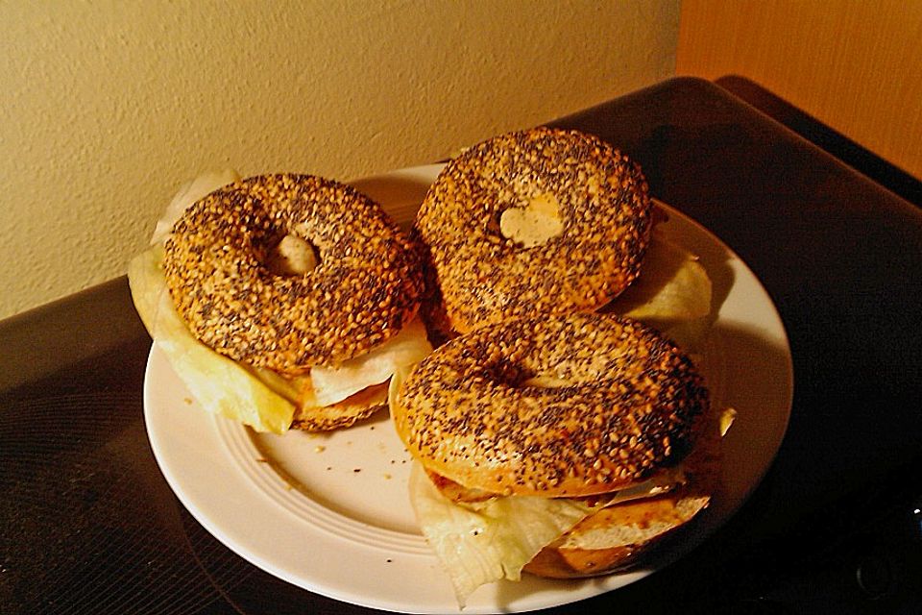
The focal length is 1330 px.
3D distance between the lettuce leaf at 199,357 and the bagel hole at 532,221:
14.7 centimetres
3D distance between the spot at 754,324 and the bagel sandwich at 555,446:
13.1 centimetres
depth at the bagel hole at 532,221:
55.0 centimetres
